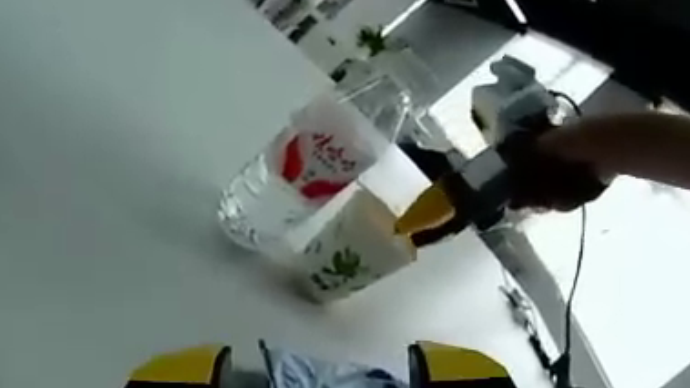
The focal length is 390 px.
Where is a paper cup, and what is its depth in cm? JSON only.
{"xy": [357, 246], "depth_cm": 27.3}
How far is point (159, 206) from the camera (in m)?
0.233
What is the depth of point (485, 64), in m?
4.175
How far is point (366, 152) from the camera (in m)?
0.238
